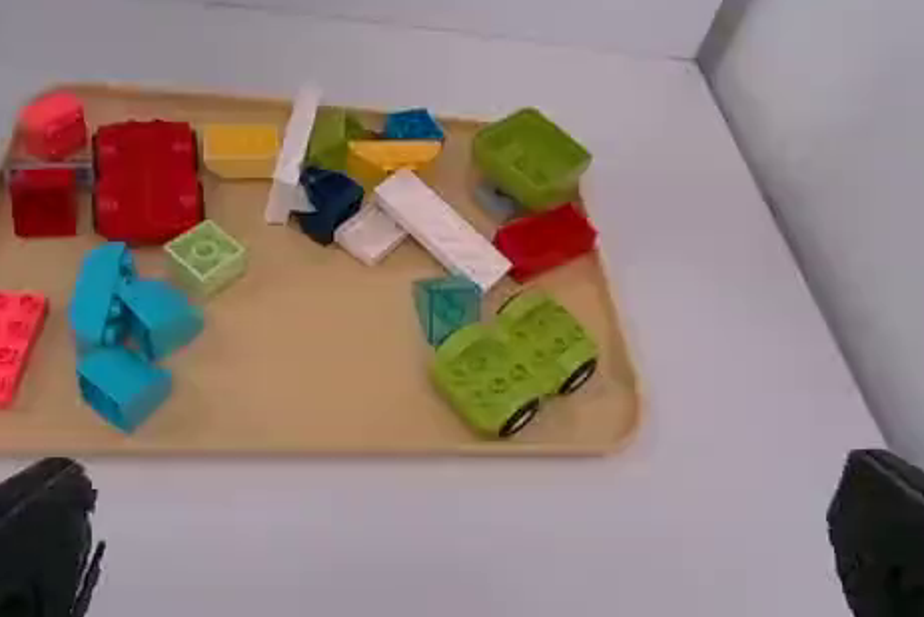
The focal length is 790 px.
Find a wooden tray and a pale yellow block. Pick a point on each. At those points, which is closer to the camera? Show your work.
Wooden tray: at (310, 356), depth: about 44.0 cm
Pale yellow block: at (234, 150), depth: about 50.5 cm
Compare the depths: 44.0 < 50.5
Closer to the camera: wooden tray
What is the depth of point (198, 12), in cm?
64.2
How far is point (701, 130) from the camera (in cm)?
68.2
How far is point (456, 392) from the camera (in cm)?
42.2
